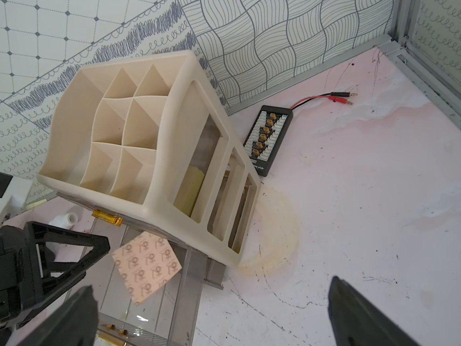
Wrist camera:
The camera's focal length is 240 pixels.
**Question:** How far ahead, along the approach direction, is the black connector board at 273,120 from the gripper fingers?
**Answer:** About 424 mm.

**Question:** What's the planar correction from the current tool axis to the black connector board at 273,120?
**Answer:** The gripper should go 126 mm right and 71 mm down.

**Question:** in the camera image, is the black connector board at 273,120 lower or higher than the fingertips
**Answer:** In the camera image, the black connector board at 273,120 appears higher than the fingertips.

